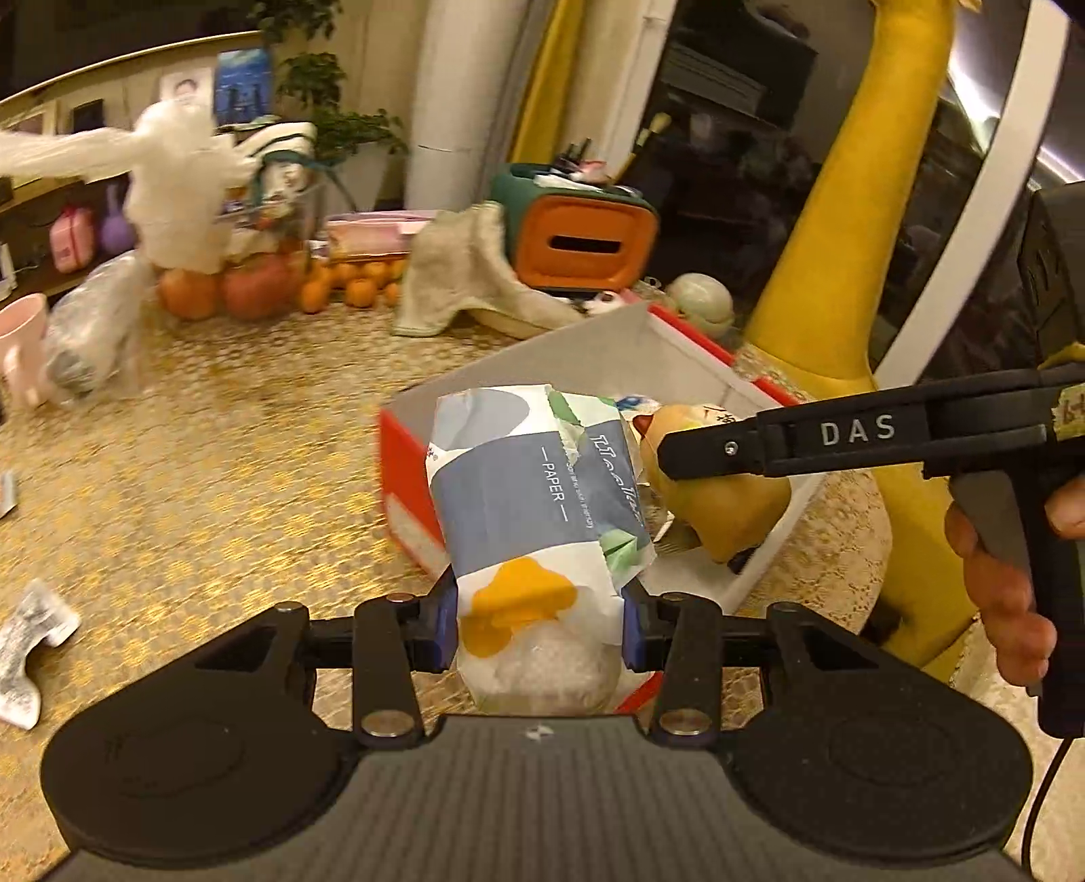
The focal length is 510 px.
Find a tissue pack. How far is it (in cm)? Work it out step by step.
Pixel: (533, 485)
Endpoints: (446, 547), (642, 514)
Span in the image = √((642 - 446)² + (547 - 514)²) = 199 px
True span ≈ 5.2 cm
Distance from the camera = focal length × true span / span in the image = 510 × 5.2 / 199 = 13.3 cm
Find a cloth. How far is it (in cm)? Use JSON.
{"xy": [458, 271], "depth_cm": 57.1}
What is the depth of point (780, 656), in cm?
7.3
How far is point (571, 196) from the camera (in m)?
0.529
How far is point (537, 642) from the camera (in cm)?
11.4
